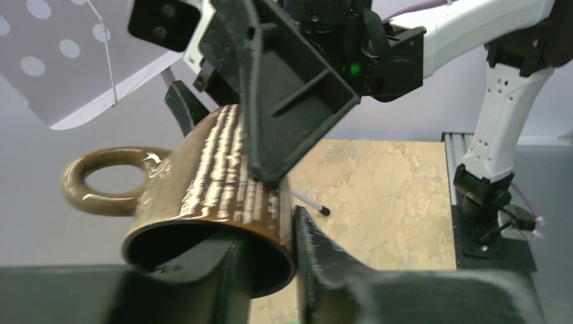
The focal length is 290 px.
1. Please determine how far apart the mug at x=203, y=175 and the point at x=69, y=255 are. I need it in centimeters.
around 67.5 centimeters
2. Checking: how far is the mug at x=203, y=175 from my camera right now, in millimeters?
around 105 millimeters
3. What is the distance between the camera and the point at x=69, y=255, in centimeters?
around 59.4 centimeters
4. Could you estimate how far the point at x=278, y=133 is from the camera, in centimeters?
around 12.5 centimeters
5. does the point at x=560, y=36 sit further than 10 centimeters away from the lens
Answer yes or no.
yes
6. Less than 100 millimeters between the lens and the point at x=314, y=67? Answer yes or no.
no
